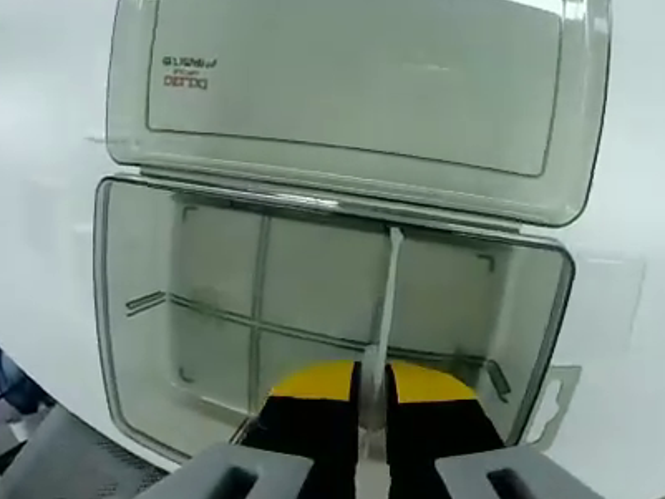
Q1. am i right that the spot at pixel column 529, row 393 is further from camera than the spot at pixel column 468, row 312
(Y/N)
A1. N

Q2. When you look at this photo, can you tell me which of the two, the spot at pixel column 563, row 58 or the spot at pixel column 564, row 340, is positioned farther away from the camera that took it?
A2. From the camera's viewpoint, the farther of the spot at pixel column 563, row 58 and the spot at pixel column 564, row 340 is the spot at pixel column 564, row 340.

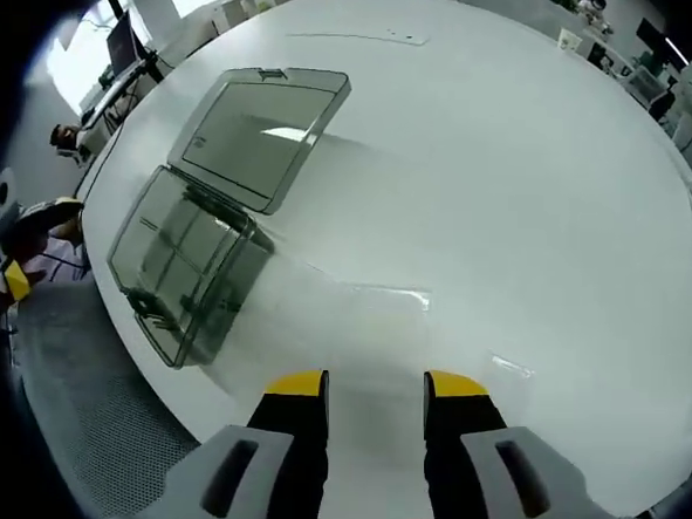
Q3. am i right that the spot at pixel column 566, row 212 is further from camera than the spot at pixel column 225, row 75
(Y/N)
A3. N

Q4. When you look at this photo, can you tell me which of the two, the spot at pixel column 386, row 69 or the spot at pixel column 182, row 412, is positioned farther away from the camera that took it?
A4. From the camera's viewpoint, the farther of the spot at pixel column 386, row 69 and the spot at pixel column 182, row 412 is the spot at pixel column 386, row 69.

